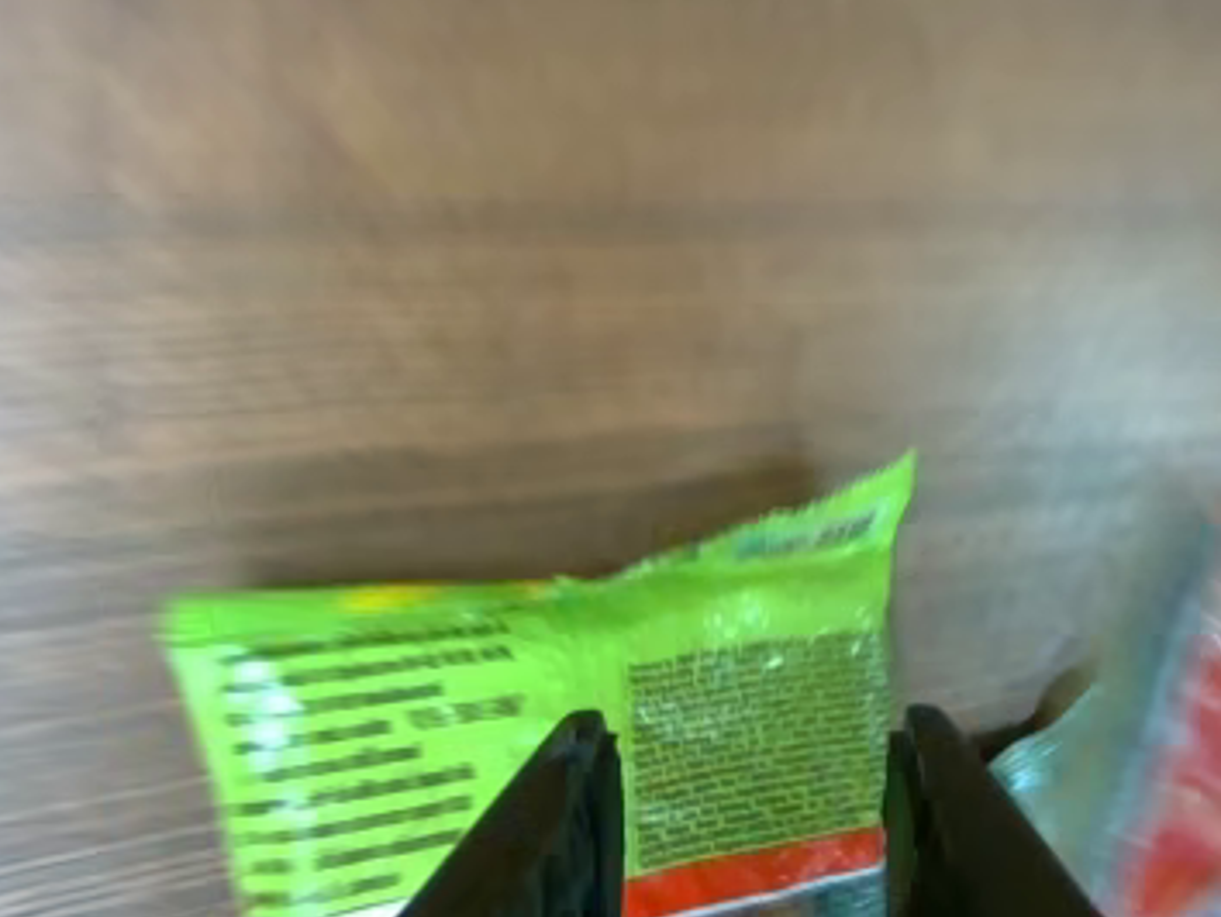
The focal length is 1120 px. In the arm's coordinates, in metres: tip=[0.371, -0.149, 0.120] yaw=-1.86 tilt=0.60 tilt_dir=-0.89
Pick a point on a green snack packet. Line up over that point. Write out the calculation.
Green snack packet: pixel (381, 694)
Where the gripper would land: (523, 572)
Error right in the picture ≈ -0.026 m
Error up in the picture ≈ -0.018 m
Picture right, in the arm's axes = (cos(yaw), sin(yaw)) = (cos(-1.86), sin(-1.86)) = (-0.285, -0.958)
Picture up, in the arm's axes = (-sin(yaw), cos(yaw)) = (0.958, -0.285)
Move = error right × picture right + error up × picture up = -0.026 × (-0.285, -0.958) + (-0.018) × (0.958, -0.285) = (-0.010, 0.030) m
Goal = tip + move = (0.371, -0.149) + (-0.010, 0.030) = (0.361, -0.119) m
Length of the move = √((-0.010)² + 0.030²) = 0.032 m
Lined up before the move (within 0.02 m)? 0.032 ≥ 0.02, so no
